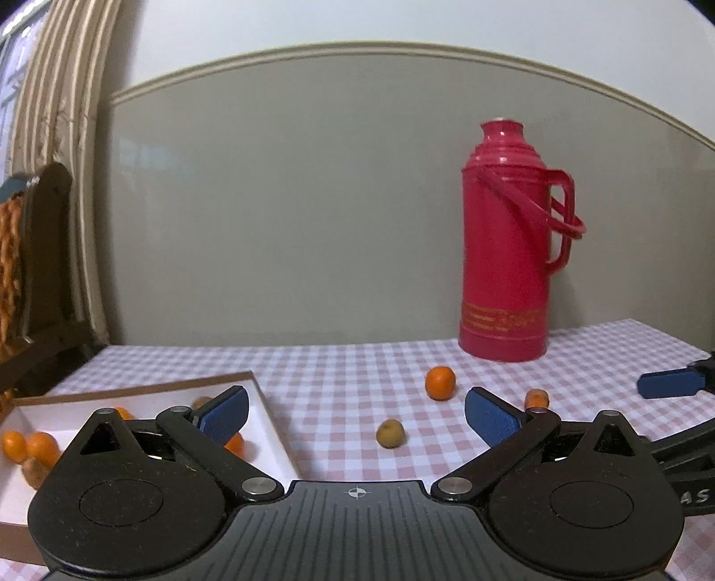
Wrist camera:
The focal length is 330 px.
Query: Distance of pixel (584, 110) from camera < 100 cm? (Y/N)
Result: Y
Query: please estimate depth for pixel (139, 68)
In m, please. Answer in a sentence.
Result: The depth of pixel (139, 68) is 0.476 m.
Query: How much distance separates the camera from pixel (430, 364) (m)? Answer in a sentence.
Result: Along the camera's viewing axis, pixel (430, 364) is 0.467 m out.
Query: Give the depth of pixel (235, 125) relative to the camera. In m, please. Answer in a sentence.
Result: Seen from the camera, pixel (235, 125) lies at a depth of 0.507 m.
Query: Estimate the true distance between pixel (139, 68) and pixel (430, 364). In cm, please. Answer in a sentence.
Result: Measured point to point, pixel (139, 68) and pixel (430, 364) are 85.7 cm apart.
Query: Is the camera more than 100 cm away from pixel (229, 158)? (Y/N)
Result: N
